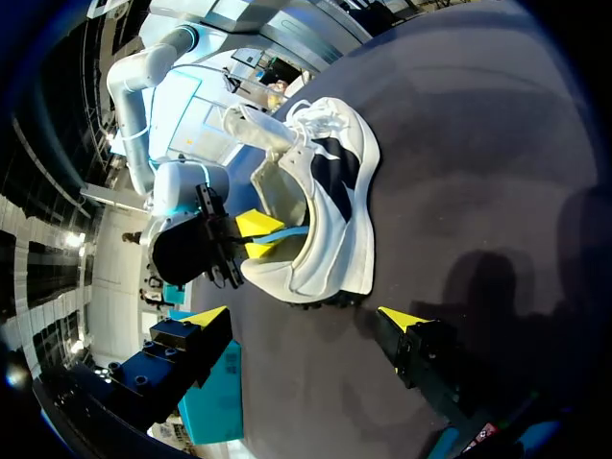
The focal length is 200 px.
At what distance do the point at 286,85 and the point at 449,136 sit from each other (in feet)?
8.41

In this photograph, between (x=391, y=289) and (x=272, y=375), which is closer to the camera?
(x=391, y=289)

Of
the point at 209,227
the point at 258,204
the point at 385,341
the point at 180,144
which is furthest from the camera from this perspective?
the point at 180,144

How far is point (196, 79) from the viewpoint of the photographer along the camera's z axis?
1.52 m

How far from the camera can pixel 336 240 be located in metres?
0.18

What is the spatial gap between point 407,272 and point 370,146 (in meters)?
0.14

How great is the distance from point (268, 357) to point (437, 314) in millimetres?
279

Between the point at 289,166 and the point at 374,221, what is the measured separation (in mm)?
110

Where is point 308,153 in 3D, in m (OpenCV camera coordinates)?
(0.003, -0.072, 0.182)

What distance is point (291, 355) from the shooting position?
0.840ft

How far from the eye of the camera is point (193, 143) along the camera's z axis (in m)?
3.15

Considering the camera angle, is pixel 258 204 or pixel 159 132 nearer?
pixel 258 204

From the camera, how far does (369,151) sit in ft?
0.70

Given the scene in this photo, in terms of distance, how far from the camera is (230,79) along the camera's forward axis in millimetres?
2260

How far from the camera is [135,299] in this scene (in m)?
4.31

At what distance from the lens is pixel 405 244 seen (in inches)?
7.08

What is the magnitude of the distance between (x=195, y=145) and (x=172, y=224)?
151.27 inches

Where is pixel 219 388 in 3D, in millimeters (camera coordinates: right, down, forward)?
(-186, 341, 307)

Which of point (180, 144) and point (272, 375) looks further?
point (180, 144)

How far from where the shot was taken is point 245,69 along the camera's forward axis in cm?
208.4

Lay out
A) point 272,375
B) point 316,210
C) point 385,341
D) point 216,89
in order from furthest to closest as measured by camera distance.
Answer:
point 216,89 > point 272,375 > point 316,210 > point 385,341

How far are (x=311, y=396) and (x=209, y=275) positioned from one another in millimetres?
230

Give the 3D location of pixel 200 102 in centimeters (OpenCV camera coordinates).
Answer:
(-168.8, -206.2, 247.2)
